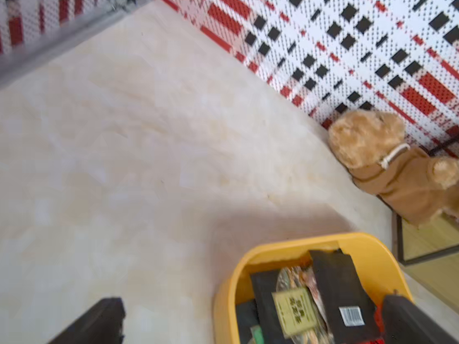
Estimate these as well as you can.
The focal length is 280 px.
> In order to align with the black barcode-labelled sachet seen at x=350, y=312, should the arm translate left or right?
right
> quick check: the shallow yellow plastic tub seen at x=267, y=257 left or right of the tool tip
right
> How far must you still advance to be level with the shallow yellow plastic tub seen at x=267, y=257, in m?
around 0.152 metres
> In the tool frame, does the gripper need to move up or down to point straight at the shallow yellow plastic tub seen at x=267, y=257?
down
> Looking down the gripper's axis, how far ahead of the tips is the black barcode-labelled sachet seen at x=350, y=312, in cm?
around 13.3 centimetres
